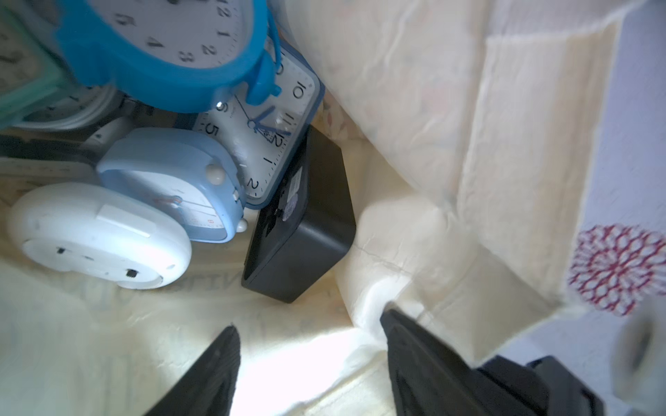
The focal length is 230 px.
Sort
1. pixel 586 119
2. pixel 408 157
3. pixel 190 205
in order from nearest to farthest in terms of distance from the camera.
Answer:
pixel 586 119 < pixel 408 157 < pixel 190 205

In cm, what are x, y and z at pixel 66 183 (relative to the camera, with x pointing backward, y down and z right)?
(-14.0, -1.3, -15.0)

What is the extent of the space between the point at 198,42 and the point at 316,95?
4.93 inches

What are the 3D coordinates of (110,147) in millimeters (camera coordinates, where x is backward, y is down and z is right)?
(-161, -38, -143)

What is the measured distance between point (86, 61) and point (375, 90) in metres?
0.145

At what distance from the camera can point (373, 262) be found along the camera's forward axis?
15.1cm

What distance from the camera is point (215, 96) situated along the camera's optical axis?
14.8cm

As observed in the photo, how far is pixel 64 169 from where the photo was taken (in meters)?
0.153

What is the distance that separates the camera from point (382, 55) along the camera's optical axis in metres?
0.104

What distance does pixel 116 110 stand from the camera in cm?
19.0

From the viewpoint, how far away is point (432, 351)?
0.071 meters

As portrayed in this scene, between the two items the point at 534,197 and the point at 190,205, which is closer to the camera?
the point at 534,197

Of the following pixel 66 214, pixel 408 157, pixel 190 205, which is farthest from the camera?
pixel 190 205

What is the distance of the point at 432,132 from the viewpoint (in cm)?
9.3

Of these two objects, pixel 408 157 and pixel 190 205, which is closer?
pixel 408 157

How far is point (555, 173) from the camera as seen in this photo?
6.5 centimetres

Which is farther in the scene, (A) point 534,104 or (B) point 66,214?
(B) point 66,214

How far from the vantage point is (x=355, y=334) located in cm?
16.2

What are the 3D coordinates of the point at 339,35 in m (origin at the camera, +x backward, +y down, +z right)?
(-0.121, -0.083, 0.012)

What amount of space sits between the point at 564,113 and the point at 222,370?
123 millimetres

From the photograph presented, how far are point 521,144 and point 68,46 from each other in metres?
0.190

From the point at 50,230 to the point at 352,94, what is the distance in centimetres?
18.4

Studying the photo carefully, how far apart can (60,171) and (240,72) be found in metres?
0.134
